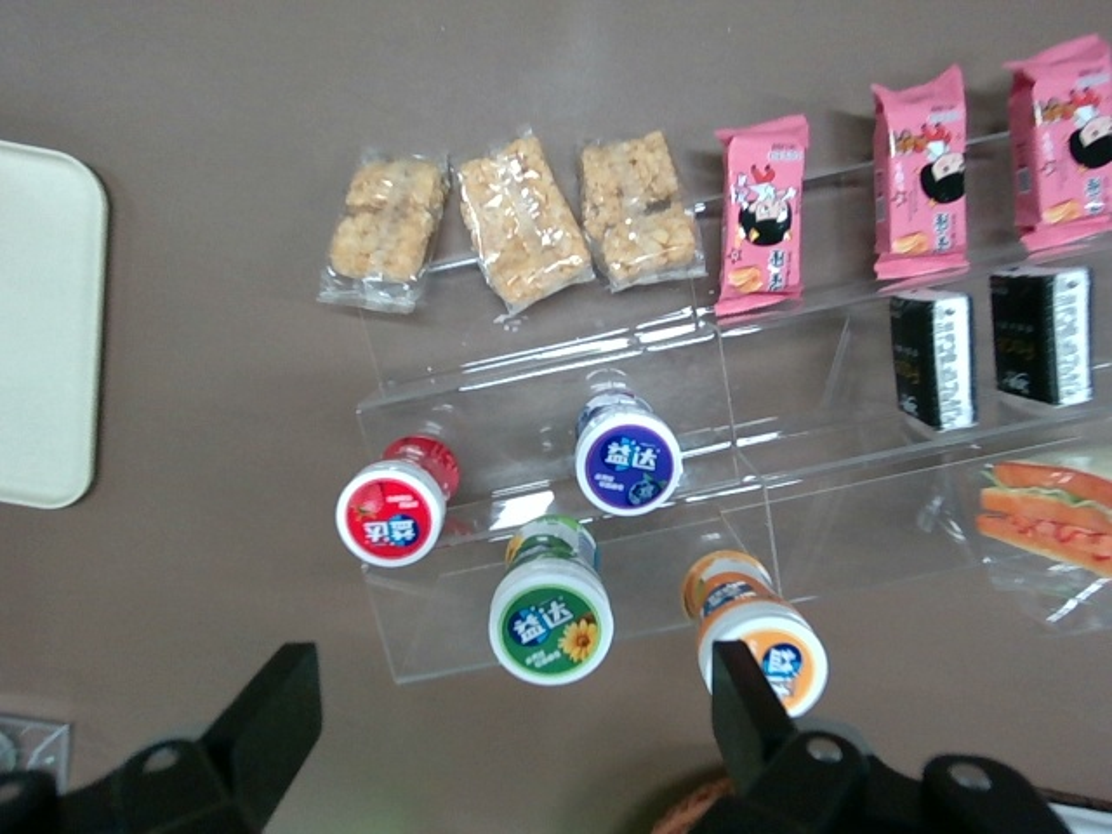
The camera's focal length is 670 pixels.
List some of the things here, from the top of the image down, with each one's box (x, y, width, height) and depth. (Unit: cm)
1. pink snack packet: [1004, 35, 108, 215], 41.1 cm
2. pink snack packet: [872, 66, 96, 214], 41.4 cm
3. pink snack packet: [714, 115, 96, 203], 41.8 cm
4. packaged sandwich: [580, 130, 125, 162], 44.1 cm
5. packaged sandwich: [457, 132, 137, 182], 45.1 cm
6. clear acrylic display stand: [358, 134, 754, 549], 51.6 cm
7. white plastic tray: [0, 141, 108, 368], 48.1 cm
8. packaged sandwich: [318, 151, 132, 162], 44.4 cm
9. black box: [990, 268, 103, 137], 36.4 cm
10. black box: [890, 290, 86, 139], 36.2 cm
11. clear plastic container: [335, 436, 124, 132], 35.0 cm
12. packaged sandwich: [976, 447, 136, 130], 33.1 cm
13. clear plastic container: [488, 516, 125, 170], 29.6 cm
14. clear plastic container: [683, 551, 146, 167], 32.2 cm

